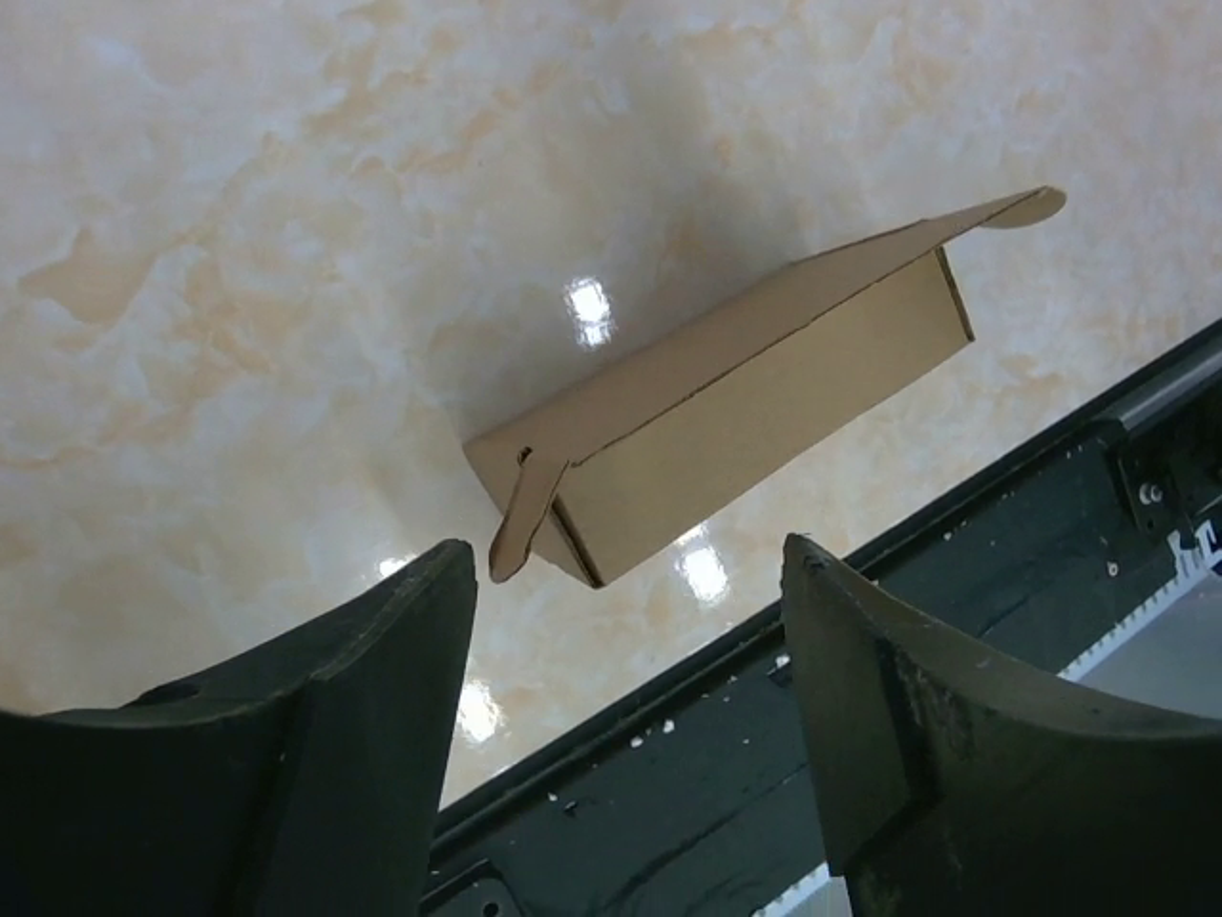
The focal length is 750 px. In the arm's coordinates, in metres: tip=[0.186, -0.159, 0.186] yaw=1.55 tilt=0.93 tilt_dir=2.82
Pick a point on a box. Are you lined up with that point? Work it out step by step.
Box: pixel (604, 472)
Where the gripper would land if lowered vertically: (474, 507)
Error right in the image ≈ 0.024 m
Error up in the image ≈ 0.015 m
Image right, in the arm's axes = (cos(yaw), sin(yaw)) = (cos(1.55), sin(1.55)) = (0.021, 1.000)
Image up, in the arm's axes = (-sin(yaw), cos(yaw)) = (-1.000, 0.021)
Move = error right × image right + error up × image up = 0.024 × (0.021, 1.000) + 0.015 × (-1.000, 0.021) = (-0.014, 0.024) m
Target = tip + move = (0.186, -0.159) + (-0.014, 0.024) = (0.172, -0.135) m
Distance to move = √((-0.014)² + 0.024²) = 0.028 m
Lined up (within 0.02 m)? 0.028 ≥ 0.02, so no
